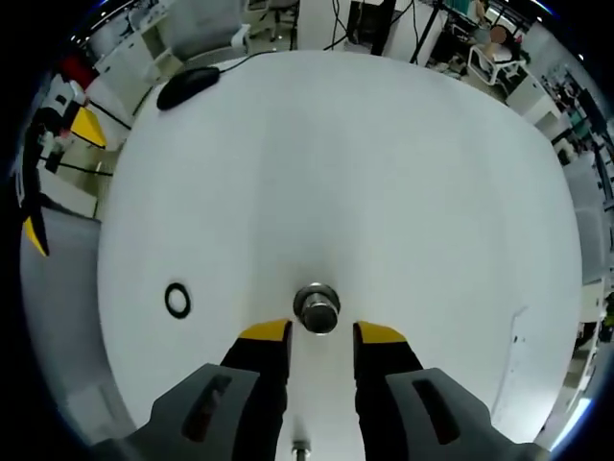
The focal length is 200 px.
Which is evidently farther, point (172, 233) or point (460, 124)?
point (460, 124)

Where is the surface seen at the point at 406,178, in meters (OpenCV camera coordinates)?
(0.093, -0.058, 0.186)

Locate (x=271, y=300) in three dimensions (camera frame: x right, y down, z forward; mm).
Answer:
(-35, 53, 159)

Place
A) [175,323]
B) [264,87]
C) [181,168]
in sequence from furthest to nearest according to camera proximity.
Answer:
[264,87] > [181,168] > [175,323]

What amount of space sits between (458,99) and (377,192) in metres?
0.28

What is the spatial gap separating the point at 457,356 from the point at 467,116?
34.6 centimetres

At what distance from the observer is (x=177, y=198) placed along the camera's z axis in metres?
0.17

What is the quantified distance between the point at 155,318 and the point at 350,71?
1.292ft

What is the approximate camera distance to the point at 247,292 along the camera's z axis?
159 millimetres

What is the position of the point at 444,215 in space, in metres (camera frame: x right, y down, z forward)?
(0.134, -0.020, 0.180)

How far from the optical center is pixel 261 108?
0.20 meters

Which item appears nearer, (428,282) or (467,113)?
(428,282)

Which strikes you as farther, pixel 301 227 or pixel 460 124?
pixel 460 124

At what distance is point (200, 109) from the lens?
7.94 inches

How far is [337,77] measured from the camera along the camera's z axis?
21.7 cm

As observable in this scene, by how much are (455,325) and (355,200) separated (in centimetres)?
16.4

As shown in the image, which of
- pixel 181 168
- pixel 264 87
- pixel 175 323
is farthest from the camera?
pixel 264 87

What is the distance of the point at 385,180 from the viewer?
0.606ft

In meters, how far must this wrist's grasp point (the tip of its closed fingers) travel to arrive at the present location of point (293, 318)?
0.04

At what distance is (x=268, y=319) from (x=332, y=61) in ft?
1.14

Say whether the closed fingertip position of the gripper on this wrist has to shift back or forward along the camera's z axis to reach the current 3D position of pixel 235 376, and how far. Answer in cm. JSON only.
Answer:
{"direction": "back", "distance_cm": 7.2}

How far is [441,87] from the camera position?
23.2 centimetres

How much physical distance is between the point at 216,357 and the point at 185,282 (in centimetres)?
7.5

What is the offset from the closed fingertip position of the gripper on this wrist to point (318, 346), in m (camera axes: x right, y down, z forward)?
(0.000, 0.030, 0.026)

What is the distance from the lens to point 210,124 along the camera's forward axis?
19.5 centimetres

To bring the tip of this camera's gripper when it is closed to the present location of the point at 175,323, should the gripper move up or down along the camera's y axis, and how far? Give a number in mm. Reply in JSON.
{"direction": "down", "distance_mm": 23}

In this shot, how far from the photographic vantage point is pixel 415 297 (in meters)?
0.16
